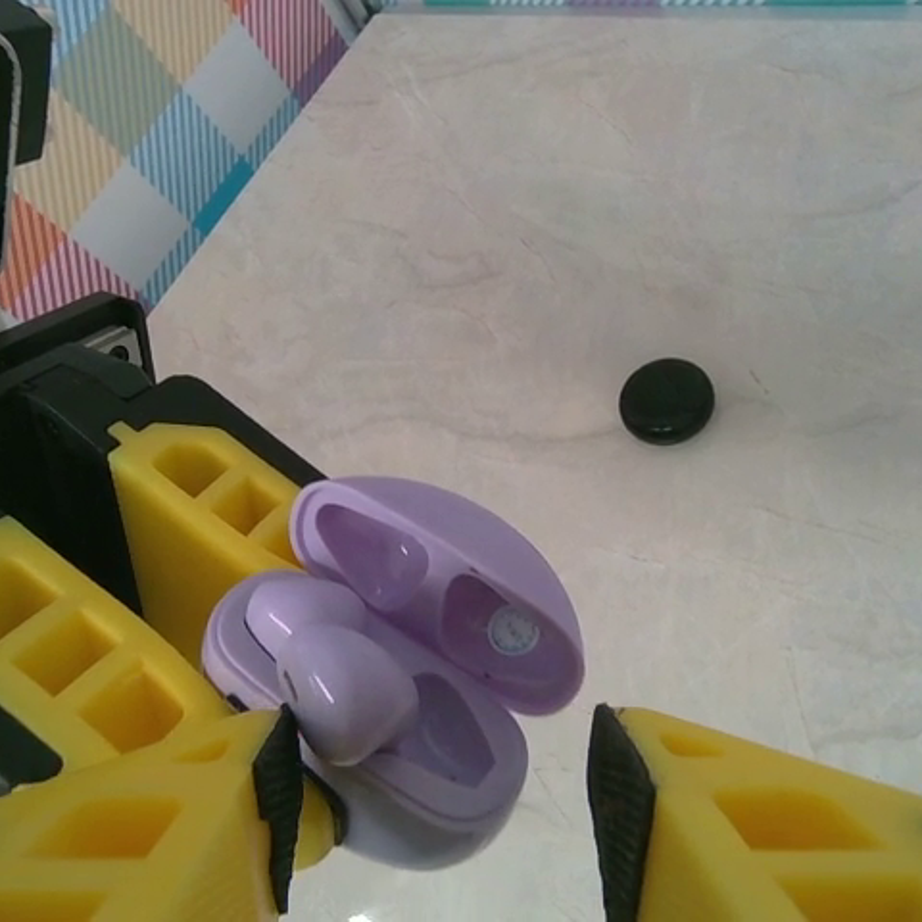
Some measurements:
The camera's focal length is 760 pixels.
How wide should I open the fingers to get around the small black puck?
A) 18 millimeters B) 49 millimeters C) 11 millimeters D) 30 millimeters

B)

how far is it the table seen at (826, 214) to the small black puck seen at (669, 400)
A) 147 millimeters B) 76 millimeters

A)

